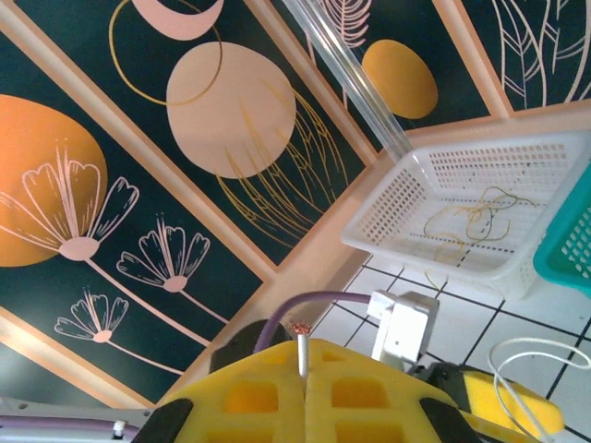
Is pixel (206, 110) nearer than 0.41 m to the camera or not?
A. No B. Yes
A.
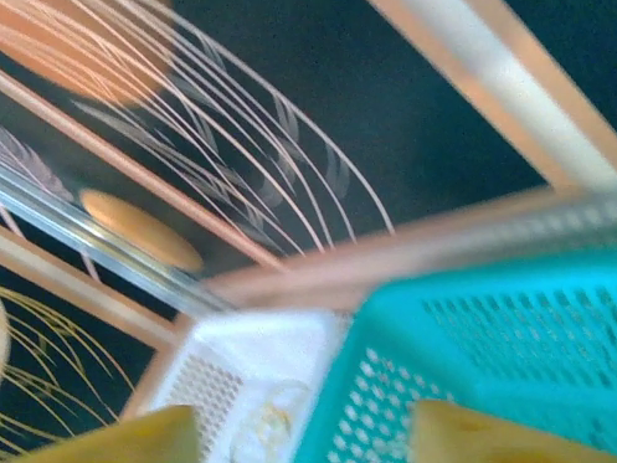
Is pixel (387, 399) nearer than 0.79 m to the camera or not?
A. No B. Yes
B.
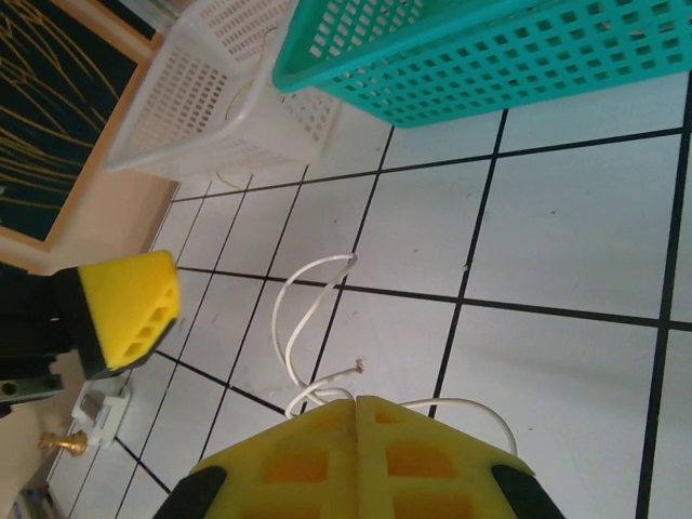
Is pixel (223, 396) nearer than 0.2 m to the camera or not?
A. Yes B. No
B.
